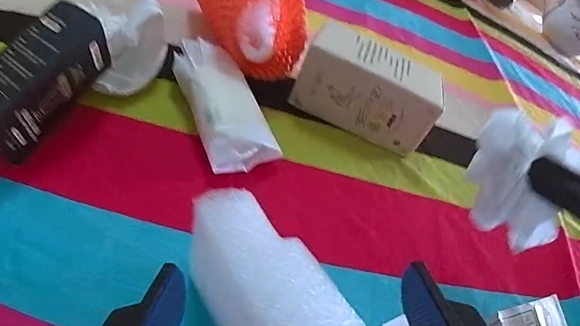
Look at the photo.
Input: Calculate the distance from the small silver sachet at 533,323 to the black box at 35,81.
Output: 30.9 cm
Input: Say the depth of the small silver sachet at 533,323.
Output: 19.7 cm
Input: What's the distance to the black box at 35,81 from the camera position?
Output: 15.9 cm
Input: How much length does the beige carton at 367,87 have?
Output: 9.7 cm
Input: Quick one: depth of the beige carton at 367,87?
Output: 25.2 cm
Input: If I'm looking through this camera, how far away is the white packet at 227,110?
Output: 22.0 cm
